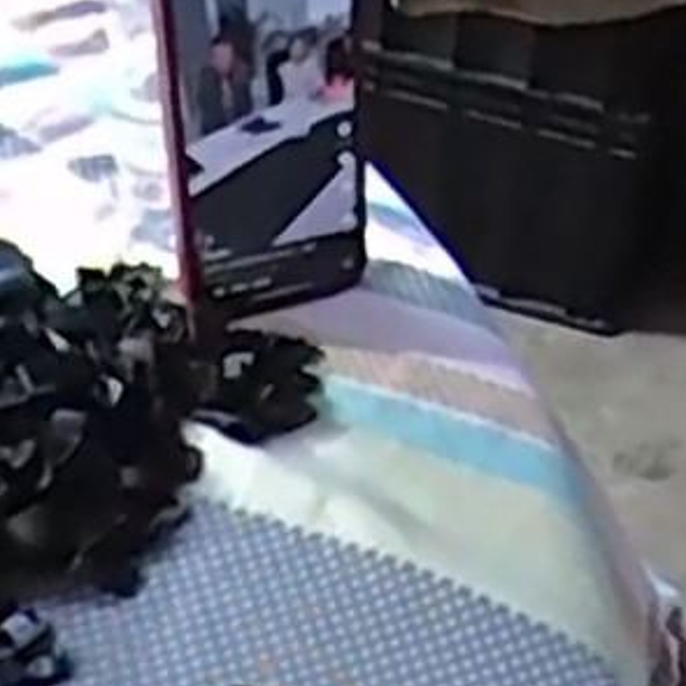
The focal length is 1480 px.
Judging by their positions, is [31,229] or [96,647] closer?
[96,647]

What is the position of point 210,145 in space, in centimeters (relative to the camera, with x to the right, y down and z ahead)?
(-4.7, -7.0, 55.4)

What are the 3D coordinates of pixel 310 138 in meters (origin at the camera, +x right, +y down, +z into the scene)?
(-0.011, -0.075, 0.571)

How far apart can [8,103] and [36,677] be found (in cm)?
34.6

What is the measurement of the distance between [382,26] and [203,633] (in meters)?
1.57

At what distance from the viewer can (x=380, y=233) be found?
641 mm

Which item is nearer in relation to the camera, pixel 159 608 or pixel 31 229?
pixel 159 608

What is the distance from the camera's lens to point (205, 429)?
513 mm

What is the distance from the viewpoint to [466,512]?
0.49 metres

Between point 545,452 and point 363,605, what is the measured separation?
0.10 metres

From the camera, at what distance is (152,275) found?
605mm

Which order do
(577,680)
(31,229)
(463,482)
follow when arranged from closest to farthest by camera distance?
(577,680) < (463,482) < (31,229)

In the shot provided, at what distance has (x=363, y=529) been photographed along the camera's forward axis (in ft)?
1.56

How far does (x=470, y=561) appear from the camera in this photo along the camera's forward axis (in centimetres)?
46.6

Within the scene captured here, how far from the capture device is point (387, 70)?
2.00m

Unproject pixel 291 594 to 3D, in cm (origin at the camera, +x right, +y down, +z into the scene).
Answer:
(-1.6, 7.8, 46.0)

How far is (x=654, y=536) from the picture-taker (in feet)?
5.36

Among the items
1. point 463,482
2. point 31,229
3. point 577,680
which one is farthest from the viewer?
point 31,229

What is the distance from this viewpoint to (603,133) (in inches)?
74.53

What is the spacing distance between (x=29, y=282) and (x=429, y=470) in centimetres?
15.9

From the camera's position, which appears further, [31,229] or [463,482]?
[31,229]

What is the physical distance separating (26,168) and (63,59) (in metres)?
0.10
